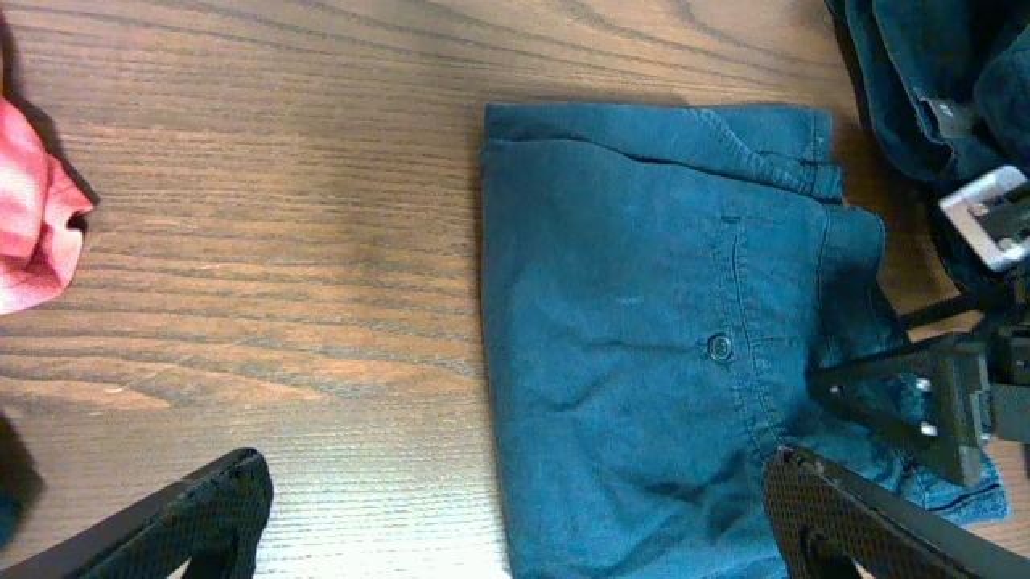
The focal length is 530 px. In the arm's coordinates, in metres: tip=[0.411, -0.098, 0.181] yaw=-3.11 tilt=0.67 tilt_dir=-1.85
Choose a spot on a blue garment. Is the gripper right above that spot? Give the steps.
Blue garment: pixel (681, 256)
Going straight down, the gripper lands at: (433, 413)
Error right in the picture ≈ 0.126 m
Error up in the picture ≈ 0.084 m
Picture right, in the arm's axes = (cos(yaw), sin(yaw)) = (cos(-3.11), sin(-3.11)) = (-1.000, -0.032)
Picture up, in the arm's axes = (-sin(yaw), cos(yaw)) = (0.032, -1.000)
Move = error right · picture right + error up · picture up = 0.126 · (-1.000, -0.032) + 0.084 · (0.032, -1.000) = (-0.123, -0.088) m
Goal = tip + move = (0.411, -0.098) + (-0.123, -0.088) = (0.288, -0.186) m
Distance to move = √((-0.123)² + (-0.088)²) = 0.151 m
Lined up (within 0.02 m)? 0.151 ≥ 0.02, so no
